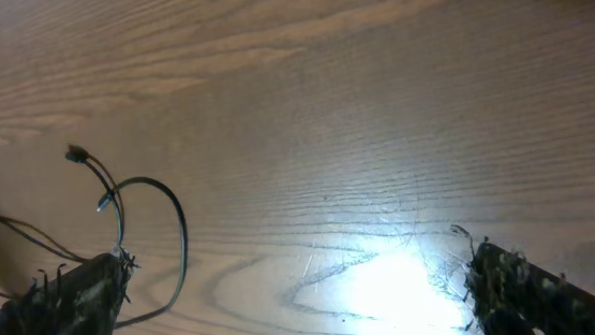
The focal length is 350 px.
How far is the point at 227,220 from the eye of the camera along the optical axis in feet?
1.145

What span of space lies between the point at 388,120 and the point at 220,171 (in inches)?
6.58

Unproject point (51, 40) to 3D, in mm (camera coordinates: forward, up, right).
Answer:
(399, 152, -294)

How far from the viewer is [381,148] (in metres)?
0.281

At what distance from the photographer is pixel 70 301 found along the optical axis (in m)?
0.073

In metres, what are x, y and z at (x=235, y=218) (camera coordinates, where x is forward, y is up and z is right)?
(0.345, -0.050, -0.062)

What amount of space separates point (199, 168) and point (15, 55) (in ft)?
1.020

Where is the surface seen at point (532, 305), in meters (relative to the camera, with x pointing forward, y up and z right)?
(0.073, -0.028, 0.048)

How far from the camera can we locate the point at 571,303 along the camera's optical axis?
0.225 feet

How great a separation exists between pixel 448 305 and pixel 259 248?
0.171 m

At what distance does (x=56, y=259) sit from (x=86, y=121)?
209 mm

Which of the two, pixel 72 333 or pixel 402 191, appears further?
pixel 402 191

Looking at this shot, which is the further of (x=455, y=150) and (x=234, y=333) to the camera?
(x=234, y=333)

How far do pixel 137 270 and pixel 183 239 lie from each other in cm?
8.8

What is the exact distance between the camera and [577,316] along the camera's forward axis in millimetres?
66

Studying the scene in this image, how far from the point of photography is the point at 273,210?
327 mm

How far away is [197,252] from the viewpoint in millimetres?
372

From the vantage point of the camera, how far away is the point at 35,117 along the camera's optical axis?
43.4 centimetres

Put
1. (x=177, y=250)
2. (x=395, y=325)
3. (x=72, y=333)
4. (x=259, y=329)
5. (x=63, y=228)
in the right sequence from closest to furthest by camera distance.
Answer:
1. (x=72, y=333)
2. (x=395, y=325)
3. (x=259, y=329)
4. (x=177, y=250)
5. (x=63, y=228)

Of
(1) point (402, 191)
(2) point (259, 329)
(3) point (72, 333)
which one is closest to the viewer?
(3) point (72, 333)

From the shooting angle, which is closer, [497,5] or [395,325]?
[497,5]

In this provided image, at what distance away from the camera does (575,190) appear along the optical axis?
0.238 metres

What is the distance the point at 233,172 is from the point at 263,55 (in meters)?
0.113
